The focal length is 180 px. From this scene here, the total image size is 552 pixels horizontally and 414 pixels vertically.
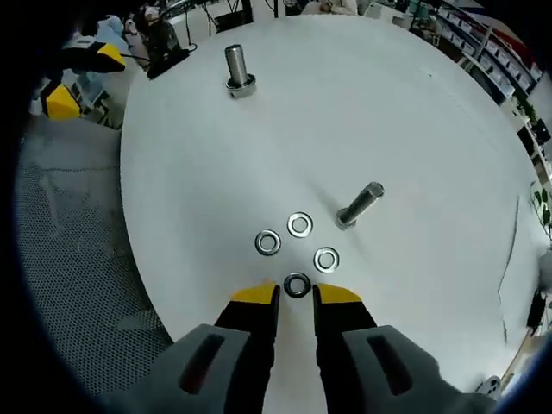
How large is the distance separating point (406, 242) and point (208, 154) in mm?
201

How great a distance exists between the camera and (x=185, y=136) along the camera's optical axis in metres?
0.173

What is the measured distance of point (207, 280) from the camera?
0.125 metres

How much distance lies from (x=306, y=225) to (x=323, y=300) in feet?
0.210

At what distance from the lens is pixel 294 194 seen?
0.147 meters

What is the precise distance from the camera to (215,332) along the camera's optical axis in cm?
5.5

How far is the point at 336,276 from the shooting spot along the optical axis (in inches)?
4.93

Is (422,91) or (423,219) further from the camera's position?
(422,91)

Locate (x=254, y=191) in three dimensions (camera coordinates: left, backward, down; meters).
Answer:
(0.028, -0.148, -0.012)

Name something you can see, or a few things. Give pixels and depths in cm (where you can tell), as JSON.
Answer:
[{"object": "worktop", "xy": [448, 121]}, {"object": "stud", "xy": [360, 205], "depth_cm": 9.7}]

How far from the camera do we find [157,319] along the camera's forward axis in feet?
0.368

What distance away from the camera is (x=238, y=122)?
0.573 ft

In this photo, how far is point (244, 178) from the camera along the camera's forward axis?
15.3 cm

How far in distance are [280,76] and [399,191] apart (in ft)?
0.679

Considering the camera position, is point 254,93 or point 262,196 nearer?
point 262,196

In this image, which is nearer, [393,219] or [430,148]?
[393,219]

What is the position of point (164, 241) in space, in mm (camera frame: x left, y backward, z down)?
(113, -135, 32)

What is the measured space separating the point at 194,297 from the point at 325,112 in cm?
21.8
